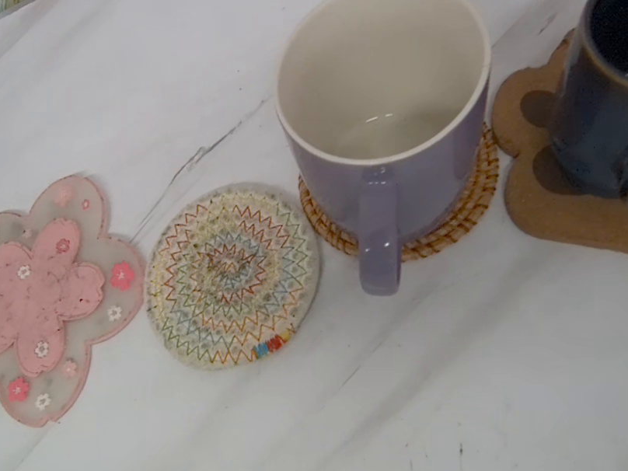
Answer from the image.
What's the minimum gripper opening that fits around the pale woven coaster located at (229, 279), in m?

0.105 m

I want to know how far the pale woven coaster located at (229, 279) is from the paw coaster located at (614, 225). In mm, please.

193 mm

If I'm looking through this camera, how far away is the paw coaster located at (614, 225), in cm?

24.6 cm

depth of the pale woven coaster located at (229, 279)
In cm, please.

29.8 cm

